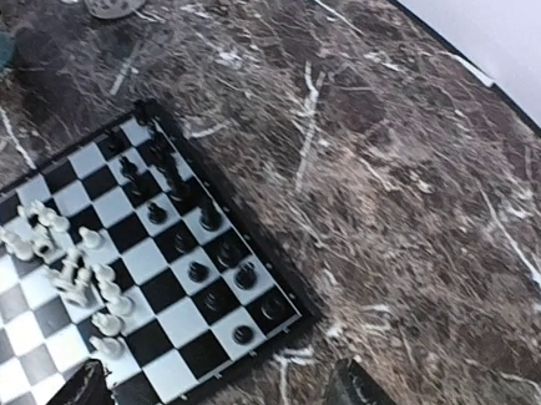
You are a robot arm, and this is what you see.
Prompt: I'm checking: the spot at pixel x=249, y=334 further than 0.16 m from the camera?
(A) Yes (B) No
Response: (A)

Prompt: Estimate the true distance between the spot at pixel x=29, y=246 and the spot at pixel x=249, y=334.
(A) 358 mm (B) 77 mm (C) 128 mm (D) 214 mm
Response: (D)

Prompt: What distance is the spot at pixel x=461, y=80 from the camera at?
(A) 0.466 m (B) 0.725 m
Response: (A)

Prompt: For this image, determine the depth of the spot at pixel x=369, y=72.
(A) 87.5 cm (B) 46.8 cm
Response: (B)

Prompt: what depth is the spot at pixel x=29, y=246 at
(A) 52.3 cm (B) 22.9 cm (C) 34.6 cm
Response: (C)

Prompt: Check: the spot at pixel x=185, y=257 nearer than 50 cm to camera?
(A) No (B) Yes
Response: (B)

